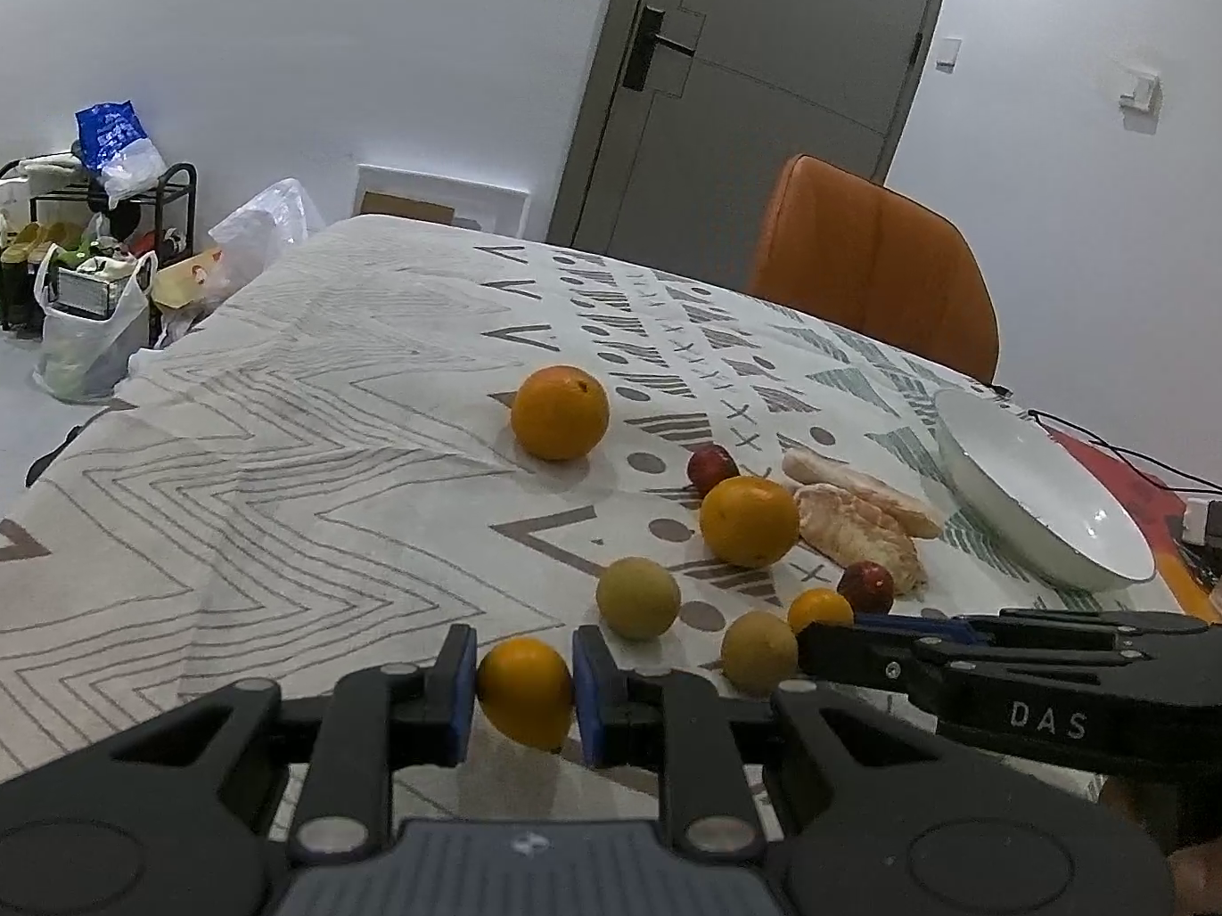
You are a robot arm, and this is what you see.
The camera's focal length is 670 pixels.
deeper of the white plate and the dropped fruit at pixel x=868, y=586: The white plate.
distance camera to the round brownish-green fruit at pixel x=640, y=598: 21 cm.
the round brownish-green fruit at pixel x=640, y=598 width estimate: 3 cm.
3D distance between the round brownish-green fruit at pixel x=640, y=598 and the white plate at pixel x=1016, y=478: 38 cm.
